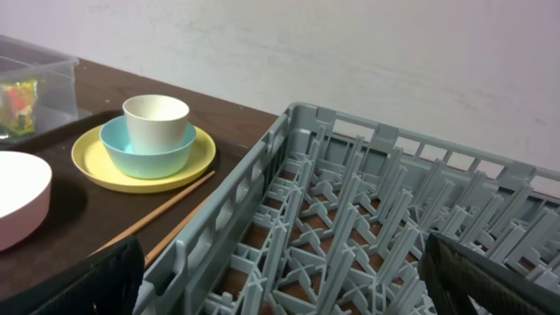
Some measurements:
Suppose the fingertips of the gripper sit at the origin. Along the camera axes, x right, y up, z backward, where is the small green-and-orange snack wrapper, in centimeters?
(-32.9, 11.7, -26.4)
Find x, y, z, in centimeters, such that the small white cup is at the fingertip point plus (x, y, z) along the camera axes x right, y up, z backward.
(-14.7, 5.5, -24.5)
